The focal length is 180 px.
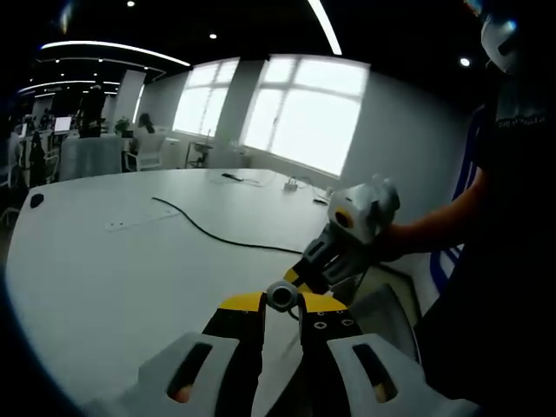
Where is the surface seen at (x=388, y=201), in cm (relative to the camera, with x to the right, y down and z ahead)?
(11.7, -1.1, 17.7)

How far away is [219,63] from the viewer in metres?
3.032

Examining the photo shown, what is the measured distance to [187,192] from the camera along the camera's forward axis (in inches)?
32.38

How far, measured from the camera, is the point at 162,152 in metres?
2.907

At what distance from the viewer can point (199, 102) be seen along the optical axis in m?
3.404

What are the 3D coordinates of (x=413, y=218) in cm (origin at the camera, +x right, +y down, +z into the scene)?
(173.0, 10.1, 197.1)

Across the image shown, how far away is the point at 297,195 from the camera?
4.820ft

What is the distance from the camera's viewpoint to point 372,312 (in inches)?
10.70

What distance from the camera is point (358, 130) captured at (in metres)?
2.132

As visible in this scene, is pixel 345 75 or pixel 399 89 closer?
pixel 399 89

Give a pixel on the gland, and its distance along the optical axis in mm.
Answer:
[282,296], 117 mm

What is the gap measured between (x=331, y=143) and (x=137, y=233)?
8.175ft

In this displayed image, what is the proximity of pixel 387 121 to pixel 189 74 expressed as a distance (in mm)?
4829

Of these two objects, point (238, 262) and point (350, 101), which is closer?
point (238, 262)

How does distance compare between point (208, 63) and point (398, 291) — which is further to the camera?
point (208, 63)

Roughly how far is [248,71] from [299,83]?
1.124 metres

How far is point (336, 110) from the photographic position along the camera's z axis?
2259mm

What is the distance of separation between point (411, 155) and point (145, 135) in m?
3.727
